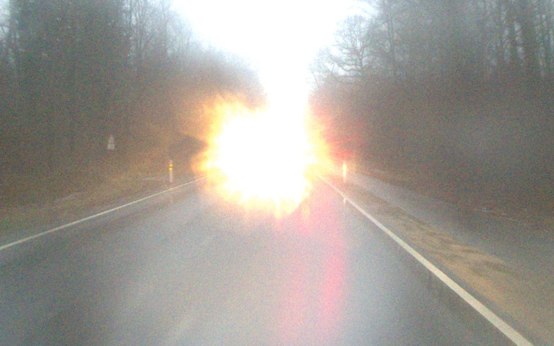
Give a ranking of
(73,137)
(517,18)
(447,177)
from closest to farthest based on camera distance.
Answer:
(517,18) < (447,177) < (73,137)

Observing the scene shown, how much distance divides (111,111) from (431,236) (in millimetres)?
51004

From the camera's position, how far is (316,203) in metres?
29.9

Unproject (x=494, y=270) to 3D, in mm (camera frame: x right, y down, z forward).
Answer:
(2995, 1285, 10637)

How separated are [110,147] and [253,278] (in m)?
43.8

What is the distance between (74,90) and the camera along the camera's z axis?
184 ft

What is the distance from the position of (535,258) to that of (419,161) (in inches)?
1513

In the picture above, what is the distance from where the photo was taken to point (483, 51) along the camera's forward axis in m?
33.6

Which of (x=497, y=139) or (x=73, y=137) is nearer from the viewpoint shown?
(x=497, y=139)

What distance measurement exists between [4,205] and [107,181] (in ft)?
38.9

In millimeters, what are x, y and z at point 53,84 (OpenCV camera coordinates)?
(-15319, -5816, 53952)

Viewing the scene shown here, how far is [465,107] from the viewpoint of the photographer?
116ft

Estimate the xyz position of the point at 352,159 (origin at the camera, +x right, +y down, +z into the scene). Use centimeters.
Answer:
(367, -61, 3757)

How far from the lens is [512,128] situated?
35390 millimetres

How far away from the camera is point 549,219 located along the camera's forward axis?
1931 cm

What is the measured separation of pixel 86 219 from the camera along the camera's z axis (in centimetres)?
1865

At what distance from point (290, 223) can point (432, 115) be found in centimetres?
2875

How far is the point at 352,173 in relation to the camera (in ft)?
123

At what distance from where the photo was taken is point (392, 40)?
42.4 m

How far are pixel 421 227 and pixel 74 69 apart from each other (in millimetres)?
44138

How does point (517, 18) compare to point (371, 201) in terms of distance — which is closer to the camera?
point (371, 201)

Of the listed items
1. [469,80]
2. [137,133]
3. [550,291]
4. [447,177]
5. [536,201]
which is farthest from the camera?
[137,133]

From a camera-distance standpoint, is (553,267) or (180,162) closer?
(553,267)
